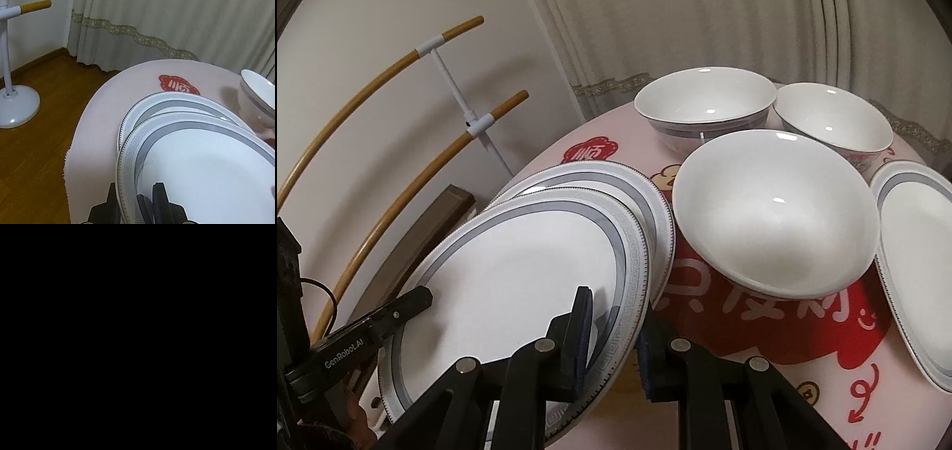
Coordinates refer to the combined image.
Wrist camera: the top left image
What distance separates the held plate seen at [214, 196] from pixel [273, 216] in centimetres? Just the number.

6.6

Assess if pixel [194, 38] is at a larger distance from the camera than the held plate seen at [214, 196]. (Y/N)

Y

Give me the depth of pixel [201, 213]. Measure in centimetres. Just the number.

12.0

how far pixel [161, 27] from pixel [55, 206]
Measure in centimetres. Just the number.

120.9

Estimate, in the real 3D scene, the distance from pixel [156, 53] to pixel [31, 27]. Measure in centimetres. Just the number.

91.5

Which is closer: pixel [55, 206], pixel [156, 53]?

pixel [55, 206]

